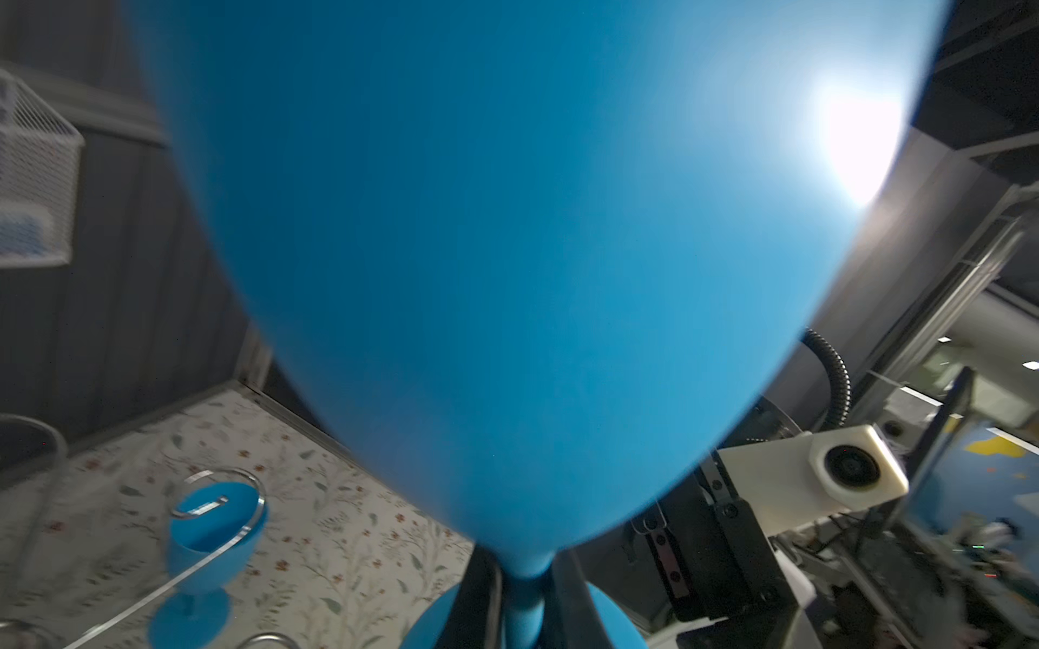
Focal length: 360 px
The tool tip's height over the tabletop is 51.3 cm.
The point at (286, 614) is 0.0 cm above the tabletop.
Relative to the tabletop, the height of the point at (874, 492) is 54.7 cm.
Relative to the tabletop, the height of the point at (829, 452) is 55.0 cm.
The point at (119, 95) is 46.5 cm above the tabletop.
